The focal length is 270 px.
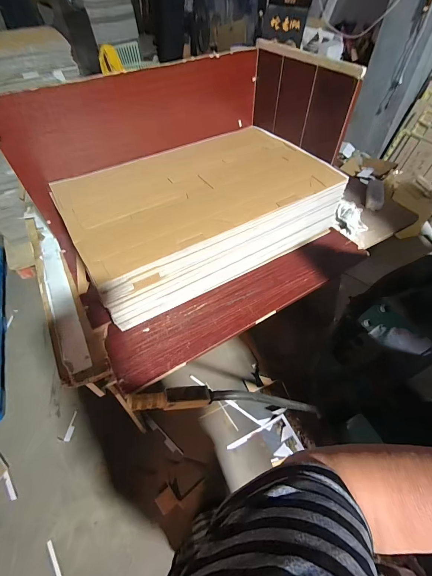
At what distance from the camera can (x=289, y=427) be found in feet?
4.121

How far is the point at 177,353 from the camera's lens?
657mm

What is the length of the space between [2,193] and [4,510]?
5.390ft

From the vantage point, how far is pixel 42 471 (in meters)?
1.218

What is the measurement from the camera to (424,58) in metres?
1.868

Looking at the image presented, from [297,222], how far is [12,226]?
1858 millimetres

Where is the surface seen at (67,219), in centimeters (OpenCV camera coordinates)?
(-36.3, -16.9, 66.7)

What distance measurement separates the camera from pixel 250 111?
1.004 m

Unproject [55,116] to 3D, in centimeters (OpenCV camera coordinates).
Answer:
(-44.6, -47.9, 75.8)

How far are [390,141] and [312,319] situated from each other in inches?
71.90

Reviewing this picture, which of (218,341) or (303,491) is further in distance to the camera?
(218,341)

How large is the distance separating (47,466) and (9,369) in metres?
0.577

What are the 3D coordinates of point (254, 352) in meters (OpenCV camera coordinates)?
(0.211, 0.353, 1.480)

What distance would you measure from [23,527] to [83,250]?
49.97 inches

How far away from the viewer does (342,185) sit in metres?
0.784

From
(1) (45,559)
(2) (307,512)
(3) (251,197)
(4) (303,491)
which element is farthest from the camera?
(1) (45,559)

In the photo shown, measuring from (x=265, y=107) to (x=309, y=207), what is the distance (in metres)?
0.449

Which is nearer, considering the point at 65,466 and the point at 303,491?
the point at 303,491

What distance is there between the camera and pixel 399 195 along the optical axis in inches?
78.79

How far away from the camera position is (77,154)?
848mm

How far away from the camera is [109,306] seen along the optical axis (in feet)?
2.000

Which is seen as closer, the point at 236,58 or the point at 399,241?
the point at 236,58

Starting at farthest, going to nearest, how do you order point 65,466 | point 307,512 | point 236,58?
point 65,466 → point 236,58 → point 307,512
